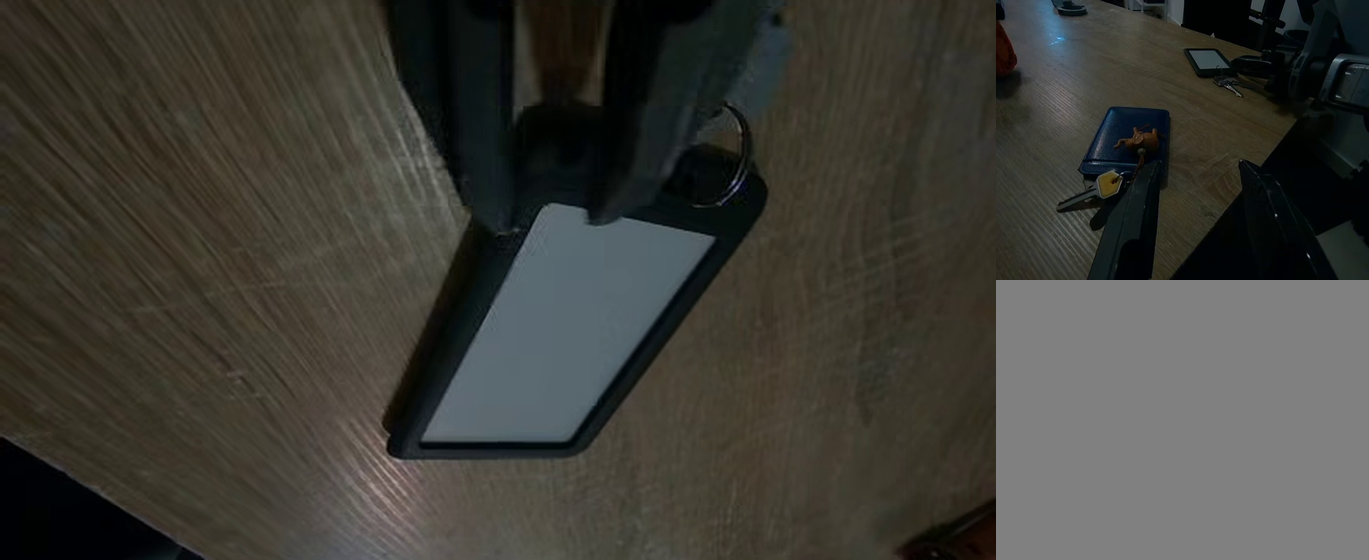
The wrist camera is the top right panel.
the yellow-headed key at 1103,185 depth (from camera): 183 millimeters
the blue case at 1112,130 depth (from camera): 237 millimeters
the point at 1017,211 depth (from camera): 173 millimeters
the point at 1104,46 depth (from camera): 434 millimeters
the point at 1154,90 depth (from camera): 324 millimeters
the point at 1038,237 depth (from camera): 160 millimeters
